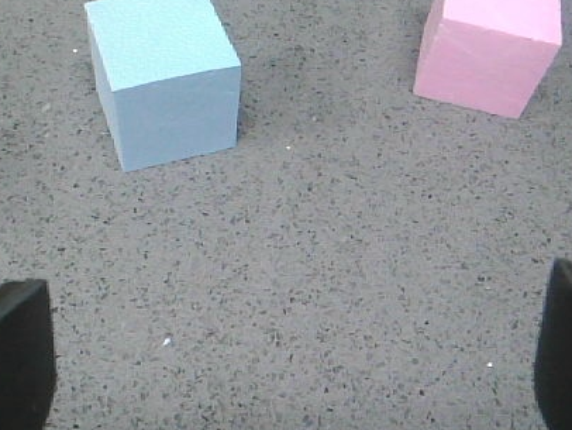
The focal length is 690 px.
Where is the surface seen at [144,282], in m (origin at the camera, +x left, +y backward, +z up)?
(0.063, -0.314, -0.030)

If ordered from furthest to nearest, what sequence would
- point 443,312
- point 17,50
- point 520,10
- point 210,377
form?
1. point 17,50
2. point 520,10
3. point 443,312
4. point 210,377

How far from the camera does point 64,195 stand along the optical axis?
0.335m

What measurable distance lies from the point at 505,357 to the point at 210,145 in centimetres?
17.3

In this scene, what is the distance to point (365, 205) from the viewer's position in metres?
0.350

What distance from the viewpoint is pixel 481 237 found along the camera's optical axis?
1.138ft

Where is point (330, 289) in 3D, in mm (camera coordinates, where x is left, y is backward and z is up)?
(-21, -322, -34)

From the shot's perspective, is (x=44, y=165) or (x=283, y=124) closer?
(x=44, y=165)

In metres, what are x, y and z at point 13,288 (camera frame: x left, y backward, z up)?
(0.036, -0.094, -0.010)

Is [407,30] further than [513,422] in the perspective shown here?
Yes

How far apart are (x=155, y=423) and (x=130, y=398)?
1.5 cm

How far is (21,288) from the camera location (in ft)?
0.308

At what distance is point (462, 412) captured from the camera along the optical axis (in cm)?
29.8

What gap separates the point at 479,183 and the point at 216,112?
5.69 inches

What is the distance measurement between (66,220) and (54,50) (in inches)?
4.51

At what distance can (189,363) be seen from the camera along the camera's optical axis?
0.297 m

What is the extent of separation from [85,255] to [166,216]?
4.1 cm

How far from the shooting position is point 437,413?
11.68 inches

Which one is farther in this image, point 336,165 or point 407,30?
point 407,30

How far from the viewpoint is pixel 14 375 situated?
8.9 cm

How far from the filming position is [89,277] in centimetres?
31.3

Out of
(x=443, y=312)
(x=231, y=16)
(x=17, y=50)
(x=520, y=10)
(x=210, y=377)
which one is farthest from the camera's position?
(x=231, y=16)
